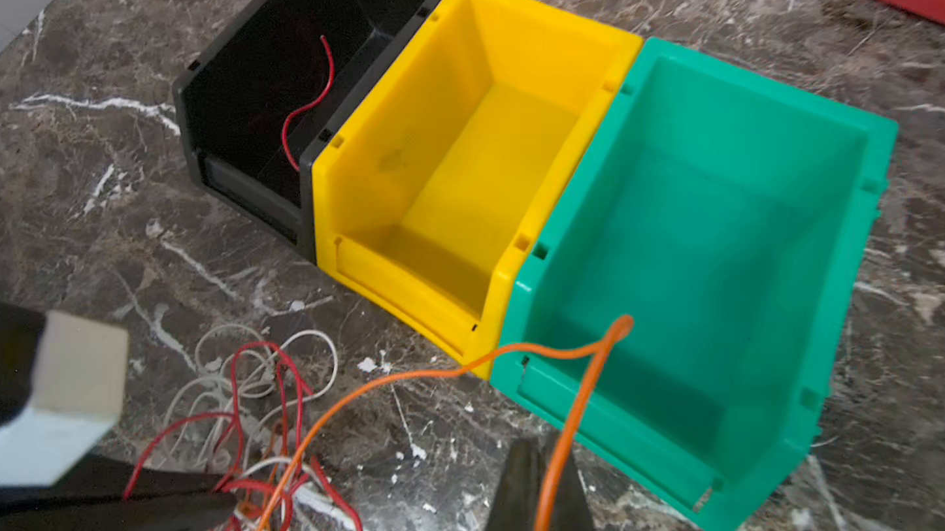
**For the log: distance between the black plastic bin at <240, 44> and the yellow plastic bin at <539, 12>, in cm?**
The distance from the black plastic bin at <240, 44> to the yellow plastic bin at <539, 12> is 19.1 centimetres.

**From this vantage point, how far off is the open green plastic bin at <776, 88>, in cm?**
The open green plastic bin at <776, 88> is at a depth of 20.8 centimetres.

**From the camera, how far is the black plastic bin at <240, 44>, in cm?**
In camera coordinates, the black plastic bin at <240, 44> has a depth of 27.6 centimetres.

